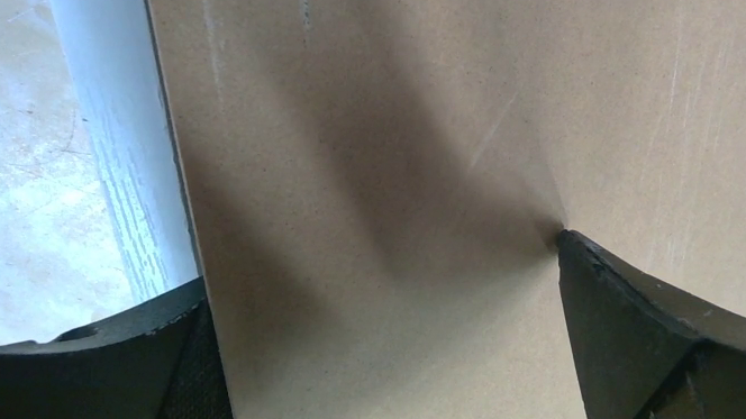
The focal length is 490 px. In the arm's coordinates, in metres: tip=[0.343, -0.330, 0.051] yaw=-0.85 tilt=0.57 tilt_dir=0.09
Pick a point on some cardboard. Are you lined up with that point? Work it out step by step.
Cardboard: at (448, 80)
Spot straight below the gripper: (427, 243)
Offset right in the picture ≈ -0.004 m
Offset up in the picture ≈ 0.056 m
Picture right, in the arm's axes = (cos(yaw), sin(yaw)) = (cos(-0.85), sin(-0.85)) = (0.660, -0.751)
Picture up, in the arm's axes = (-sin(yaw), cos(yaw)) = (0.751, 0.660)
Move = offset right × picture right + offset up × picture up = -0.004 × (0.660, -0.751) + 0.056 × (0.751, 0.660) = (0.039, 0.040) m
Target = tip + move = (0.343, -0.330) + (0.039, 0.040) = (0.382, -0.290) m
Length of the move = √(0.039² + 0.040²) = 0.056 m
Lined up (within 0.02 m)? 0.056 ≥ 0.02, so no
